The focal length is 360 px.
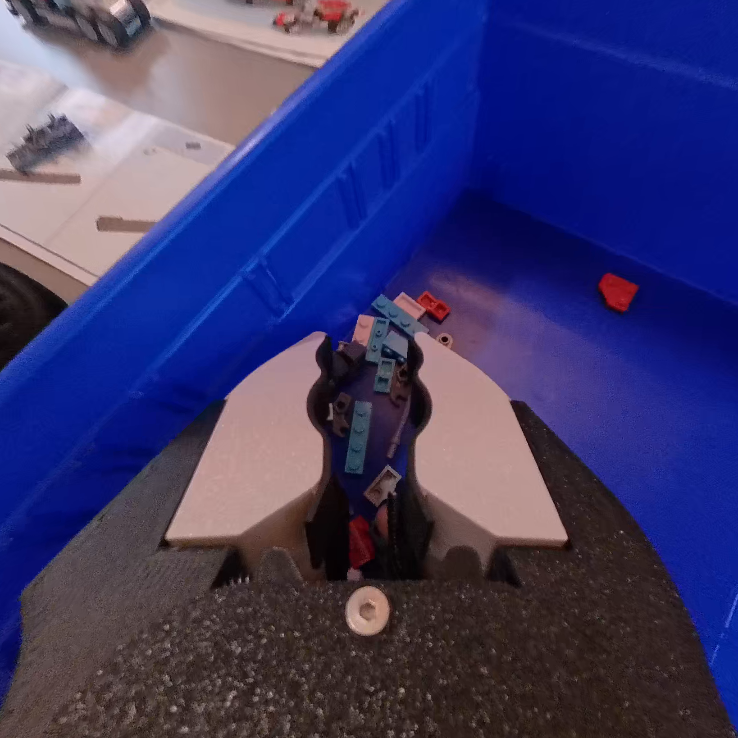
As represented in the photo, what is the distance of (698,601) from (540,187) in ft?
0.602

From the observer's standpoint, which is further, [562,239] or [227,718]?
[562,239]

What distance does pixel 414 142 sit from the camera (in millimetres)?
142

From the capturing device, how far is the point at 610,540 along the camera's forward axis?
6.4cm

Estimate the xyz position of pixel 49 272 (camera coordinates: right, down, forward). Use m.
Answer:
(-0.194, -0.060, 0.223)

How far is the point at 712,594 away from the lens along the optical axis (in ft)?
0.433

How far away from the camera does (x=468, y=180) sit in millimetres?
197

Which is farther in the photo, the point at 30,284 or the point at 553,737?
the point at 30,284

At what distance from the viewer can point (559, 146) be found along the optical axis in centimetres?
15.6

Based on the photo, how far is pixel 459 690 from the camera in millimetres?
44

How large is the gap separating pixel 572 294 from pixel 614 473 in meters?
0.084

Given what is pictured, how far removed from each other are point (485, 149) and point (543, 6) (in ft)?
0.190

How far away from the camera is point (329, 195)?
120 mm

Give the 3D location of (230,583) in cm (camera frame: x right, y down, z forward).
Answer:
(-2.3, 3.6, 6.3)

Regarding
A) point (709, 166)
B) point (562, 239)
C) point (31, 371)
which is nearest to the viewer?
point (31, 371)

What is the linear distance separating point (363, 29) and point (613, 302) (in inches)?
5.85

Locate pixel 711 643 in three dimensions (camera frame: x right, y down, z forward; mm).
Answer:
(120, 95, 127)

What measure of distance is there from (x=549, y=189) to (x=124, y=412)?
0.653 feet

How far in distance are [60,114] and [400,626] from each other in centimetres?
39.3

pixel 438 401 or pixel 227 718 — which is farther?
pixel 438 401

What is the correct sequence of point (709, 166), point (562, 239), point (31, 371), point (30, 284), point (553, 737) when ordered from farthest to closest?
point (30, 284) → point (562, 239) → point (709, 166) → point (31, 371) → point (553, 737)

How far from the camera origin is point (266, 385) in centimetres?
10.0

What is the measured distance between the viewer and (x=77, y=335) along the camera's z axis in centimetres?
8.1
